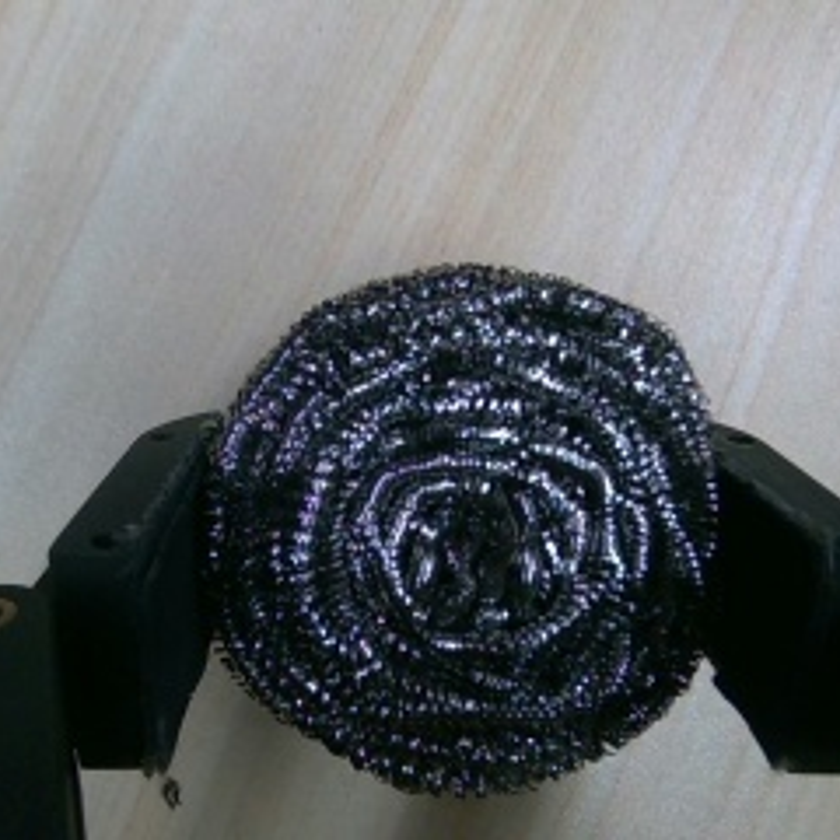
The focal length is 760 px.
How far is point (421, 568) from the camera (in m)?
0.078
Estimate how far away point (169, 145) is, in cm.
12.0
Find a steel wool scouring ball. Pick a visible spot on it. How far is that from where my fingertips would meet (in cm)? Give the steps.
Where the fingertips would meet: pixel (439, 470), depth: about 11.4 cm
Steel wool scouring ball: pixel (463, 474), depth: about 7.7 cm
Forward = object depth - fingertip depth = 7.7 - 11.4 = -3.7 cm
Right of the fingertips: about -0.1 cm
Down from the fingertips: about -0.2 cm
Distance = sqrt(forward^2 + right^2 + down^2) = sqrt((-3.7)^2 + (-0.1)^2 + (-0.2)^2) = 3.7 cm
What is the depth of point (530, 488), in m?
0.078
